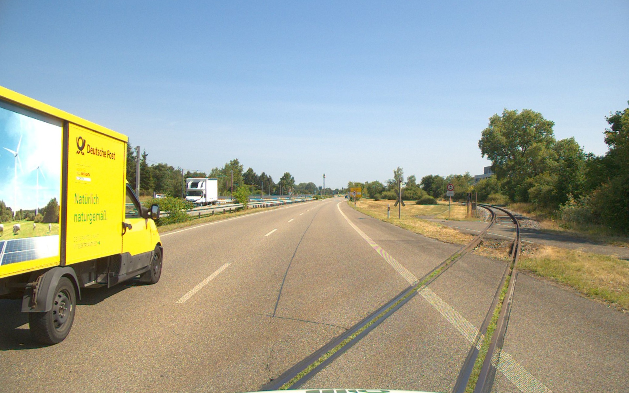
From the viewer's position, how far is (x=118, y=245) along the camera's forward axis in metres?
6.89

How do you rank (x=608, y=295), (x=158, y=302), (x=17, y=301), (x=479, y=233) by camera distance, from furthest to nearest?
(x=479, y=233) > (x=608, y=295) > (x=158, y=302) > (x=17, y=301)

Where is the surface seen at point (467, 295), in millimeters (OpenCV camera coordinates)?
(2151, 1414, 7668)

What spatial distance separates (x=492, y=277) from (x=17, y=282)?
25.0 feet

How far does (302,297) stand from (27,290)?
12.2 feet

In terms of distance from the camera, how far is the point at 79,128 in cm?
561

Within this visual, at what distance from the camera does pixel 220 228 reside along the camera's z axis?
21.3 metres

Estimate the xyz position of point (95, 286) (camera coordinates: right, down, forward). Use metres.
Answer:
(-2.59, 1.03, 6.13)

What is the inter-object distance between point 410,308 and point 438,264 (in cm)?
445

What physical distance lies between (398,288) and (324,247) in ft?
20.0

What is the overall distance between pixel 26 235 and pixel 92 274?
165cm

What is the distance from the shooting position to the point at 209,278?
8961 mm

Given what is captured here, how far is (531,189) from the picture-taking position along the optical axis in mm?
75630

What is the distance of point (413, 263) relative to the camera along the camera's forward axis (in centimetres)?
1118

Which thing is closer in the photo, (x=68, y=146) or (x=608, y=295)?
(x=68, y=146)

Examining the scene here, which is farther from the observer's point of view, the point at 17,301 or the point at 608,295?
the point at 608,295

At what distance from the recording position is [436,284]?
8.69m

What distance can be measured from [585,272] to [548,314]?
3891 millimetres

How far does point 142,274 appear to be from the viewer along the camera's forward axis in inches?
315

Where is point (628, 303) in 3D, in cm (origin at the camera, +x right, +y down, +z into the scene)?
(428, 146, 734)

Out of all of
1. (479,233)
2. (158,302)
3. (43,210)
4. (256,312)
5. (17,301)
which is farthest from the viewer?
(479,233)

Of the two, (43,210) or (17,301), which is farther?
(43,210)

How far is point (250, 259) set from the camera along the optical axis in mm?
11551
